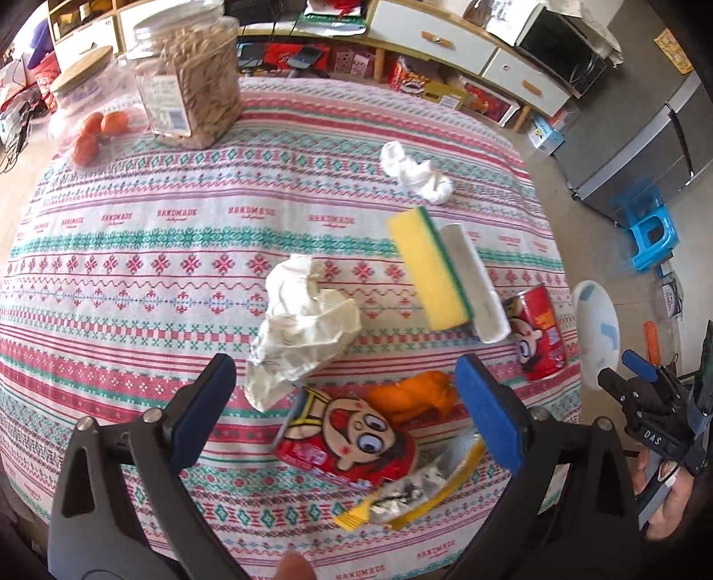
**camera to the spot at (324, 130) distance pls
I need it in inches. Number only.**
10.6

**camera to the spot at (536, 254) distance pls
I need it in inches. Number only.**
11.2

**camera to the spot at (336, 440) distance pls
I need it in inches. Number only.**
5.2

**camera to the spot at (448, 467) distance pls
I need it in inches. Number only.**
5.2

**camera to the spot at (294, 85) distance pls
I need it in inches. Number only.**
11.3

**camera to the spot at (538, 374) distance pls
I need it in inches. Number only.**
7.4

